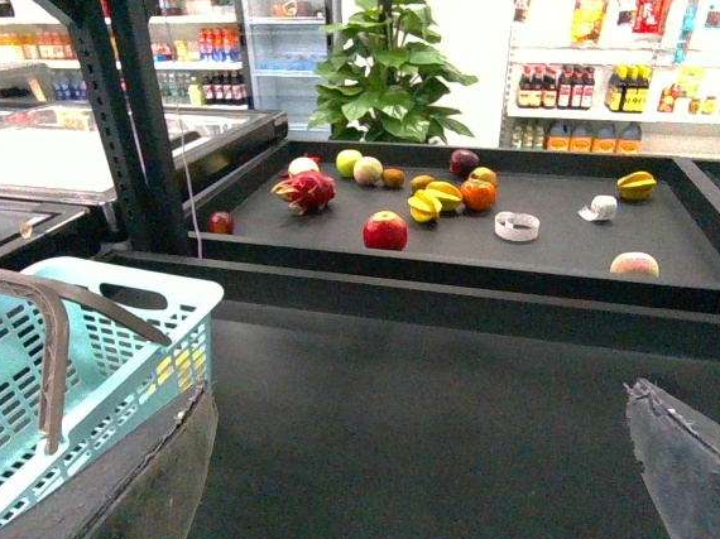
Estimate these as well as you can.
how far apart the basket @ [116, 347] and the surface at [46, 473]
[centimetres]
28.4

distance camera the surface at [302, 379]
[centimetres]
71.0

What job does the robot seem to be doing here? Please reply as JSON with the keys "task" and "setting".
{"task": "probably picking up fruit and putting it in a shopping basket", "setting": "a shop or a mock-up of one"}

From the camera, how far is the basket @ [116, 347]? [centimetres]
63.6

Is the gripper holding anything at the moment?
No, nothing is between its jaws.

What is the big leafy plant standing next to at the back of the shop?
It stands next to shelves stocked with bottles and other goods.

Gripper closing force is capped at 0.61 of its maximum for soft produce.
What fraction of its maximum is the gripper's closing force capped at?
0.61 of maximum

